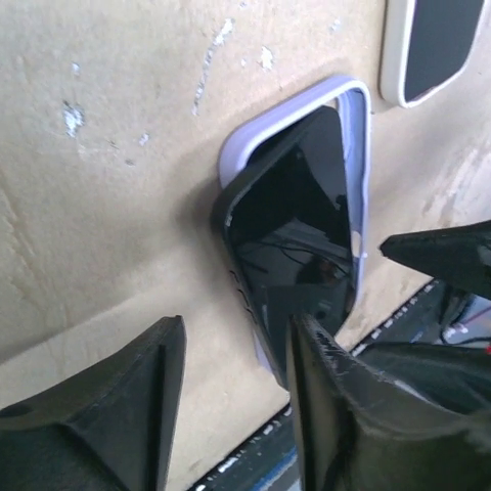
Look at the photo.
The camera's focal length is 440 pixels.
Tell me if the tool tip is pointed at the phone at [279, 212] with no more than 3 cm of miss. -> Yes.
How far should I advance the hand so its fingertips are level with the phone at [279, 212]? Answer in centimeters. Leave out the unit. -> 4.2
